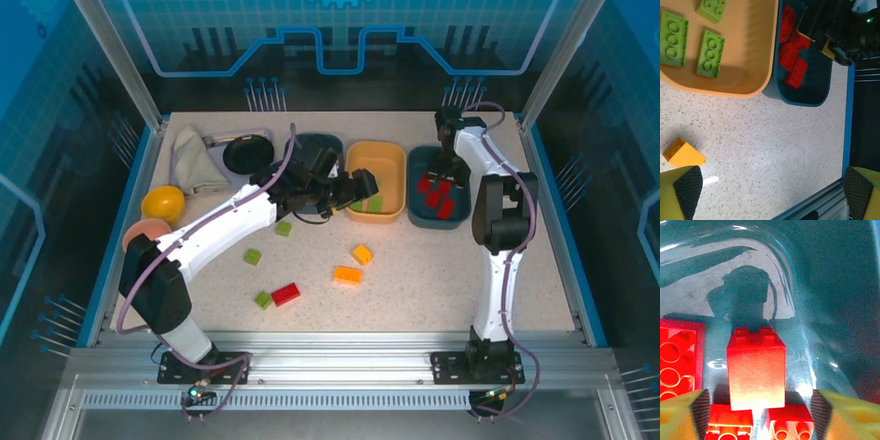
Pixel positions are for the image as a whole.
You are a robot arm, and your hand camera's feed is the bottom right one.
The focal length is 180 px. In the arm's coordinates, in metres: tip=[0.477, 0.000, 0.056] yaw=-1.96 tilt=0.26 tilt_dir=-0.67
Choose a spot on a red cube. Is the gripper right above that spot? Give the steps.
Red cube: at (756, 373)
Spot straight below the gripper: (759, 389)
Offset right in the picture ≈ -0.002 m
Offset up in the picture ≈ 0.010 m
Picture right, in the arm's axes = (cos(yaw), sin(yaw)) = (cos(-1.96), sin(-1.96)) = (-0.379, -0.925)
Picture up, in the arm's axes = (-sin(yaw), cos(yaw)) = (0.925, -0.379)
Move = offset right * picture right + offset up * picture up = -0.002 * (-0.379, -0.925) + 0.010 * (0.925, -0.379) = (0.010, -0.002) m
Target = tip + move = (0.477, 0.000) + (0.010, -0.002) = (0.487, -0.002) m
Distance to move = sqrt(0.010^2 + (-0.002)^2) = 0.010 m
Lined up (within 0.02 m)? 0.010 < 0.02, so yes
